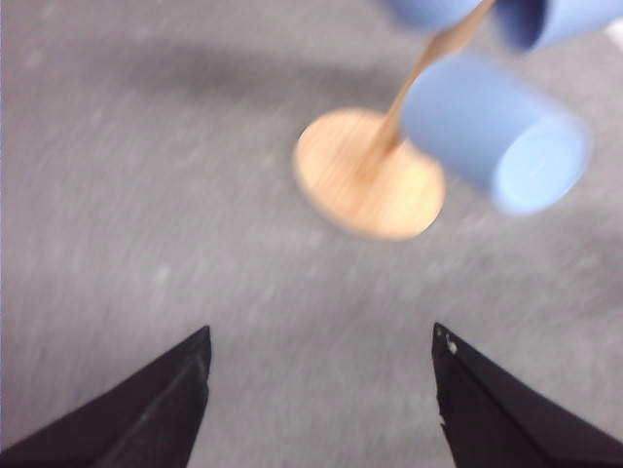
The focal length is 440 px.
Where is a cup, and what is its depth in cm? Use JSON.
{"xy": [496, 132], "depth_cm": 25.1}
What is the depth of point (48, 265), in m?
0.294
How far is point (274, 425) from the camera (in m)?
0.285
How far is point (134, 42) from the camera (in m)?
0.431
